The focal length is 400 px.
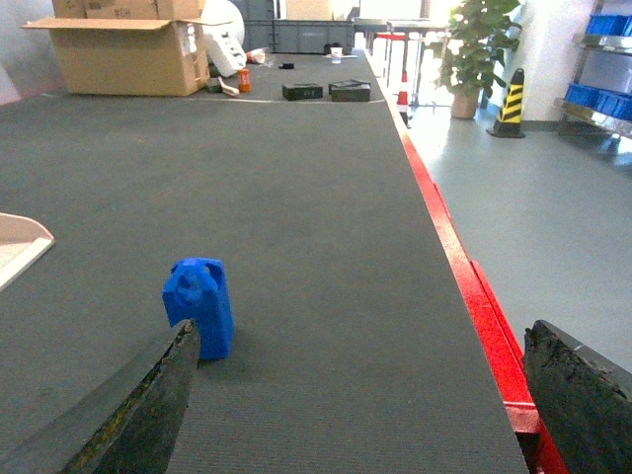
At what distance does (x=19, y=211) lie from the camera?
628 millimetres

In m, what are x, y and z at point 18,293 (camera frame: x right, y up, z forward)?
(-0.344, -0.057, 0.444)

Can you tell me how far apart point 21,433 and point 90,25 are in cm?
143.8

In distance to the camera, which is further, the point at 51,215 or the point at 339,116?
the point at 339,116

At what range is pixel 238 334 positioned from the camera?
1.277 feet

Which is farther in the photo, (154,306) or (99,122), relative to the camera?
(99,122)

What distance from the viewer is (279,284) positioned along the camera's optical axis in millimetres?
463

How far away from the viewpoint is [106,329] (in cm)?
39.4

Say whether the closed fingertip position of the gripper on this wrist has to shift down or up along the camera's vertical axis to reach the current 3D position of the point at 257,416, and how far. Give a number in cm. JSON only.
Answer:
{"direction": "down", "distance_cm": 11.4}

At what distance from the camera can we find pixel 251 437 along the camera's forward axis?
297 millimetres

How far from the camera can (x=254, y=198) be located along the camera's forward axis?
684 mm

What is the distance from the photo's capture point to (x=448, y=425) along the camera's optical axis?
307 mm

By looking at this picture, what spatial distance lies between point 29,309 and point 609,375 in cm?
50.7

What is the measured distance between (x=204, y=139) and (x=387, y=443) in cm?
87.4

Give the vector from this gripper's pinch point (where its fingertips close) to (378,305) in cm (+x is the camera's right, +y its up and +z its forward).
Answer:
(5.3, -4.5, 33.2)

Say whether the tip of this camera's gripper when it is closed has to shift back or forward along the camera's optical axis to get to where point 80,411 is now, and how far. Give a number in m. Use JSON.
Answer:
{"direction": "back", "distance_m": 0.034}

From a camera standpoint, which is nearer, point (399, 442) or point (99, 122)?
point (399, 442)

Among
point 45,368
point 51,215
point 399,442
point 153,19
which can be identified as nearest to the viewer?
point 399,442

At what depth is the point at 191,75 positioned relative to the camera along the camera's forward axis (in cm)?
148.5

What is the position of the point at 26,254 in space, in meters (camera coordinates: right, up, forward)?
(-0.378, -0.013, 0.500)

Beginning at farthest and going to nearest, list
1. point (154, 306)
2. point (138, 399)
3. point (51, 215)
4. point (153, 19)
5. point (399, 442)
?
point (153, 19), point (51, 215), point (154, 306), point (399, 442), point (138, 399)

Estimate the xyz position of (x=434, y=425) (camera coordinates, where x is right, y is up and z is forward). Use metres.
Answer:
(0.088, -0.142, 0.308)

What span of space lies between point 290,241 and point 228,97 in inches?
42.89

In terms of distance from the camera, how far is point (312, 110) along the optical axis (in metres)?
1.269

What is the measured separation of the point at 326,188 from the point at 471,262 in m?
0.315

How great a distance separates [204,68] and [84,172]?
1.016 meters

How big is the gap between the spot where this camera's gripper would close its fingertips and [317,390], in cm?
25.4
